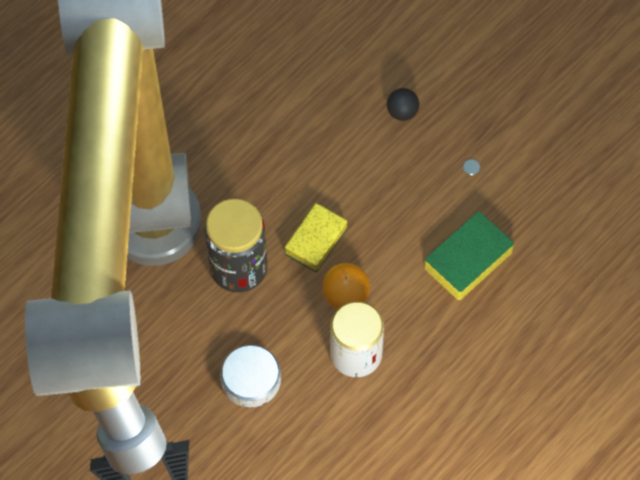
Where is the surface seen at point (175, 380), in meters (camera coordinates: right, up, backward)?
(-0.206, -0.200, -2.685)

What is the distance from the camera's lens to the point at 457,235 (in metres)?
2.74

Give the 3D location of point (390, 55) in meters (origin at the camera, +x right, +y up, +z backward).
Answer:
(0.109, 0.285, -2.910)

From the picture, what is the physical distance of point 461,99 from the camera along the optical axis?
287.7 centimetres

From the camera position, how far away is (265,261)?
271.1cm

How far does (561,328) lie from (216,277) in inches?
19.81

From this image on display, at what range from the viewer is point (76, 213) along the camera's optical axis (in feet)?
6.92

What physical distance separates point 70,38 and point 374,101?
2.566ft

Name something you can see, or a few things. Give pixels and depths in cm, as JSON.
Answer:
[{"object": "sponge", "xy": [468, 255], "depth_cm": 272.7}, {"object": "can", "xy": [250, 375], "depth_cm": 265.0}]

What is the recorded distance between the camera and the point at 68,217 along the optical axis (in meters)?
2.11

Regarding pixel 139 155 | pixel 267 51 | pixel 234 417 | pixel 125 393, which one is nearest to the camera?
pixel 125 393

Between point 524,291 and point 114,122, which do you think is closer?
point 114,122

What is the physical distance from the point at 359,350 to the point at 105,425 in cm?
52.7

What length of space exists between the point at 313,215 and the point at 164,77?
341 millimetres

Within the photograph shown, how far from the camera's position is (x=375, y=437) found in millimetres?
2647

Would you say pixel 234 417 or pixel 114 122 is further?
pixel 234 417

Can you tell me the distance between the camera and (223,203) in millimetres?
2635

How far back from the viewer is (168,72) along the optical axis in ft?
9.51
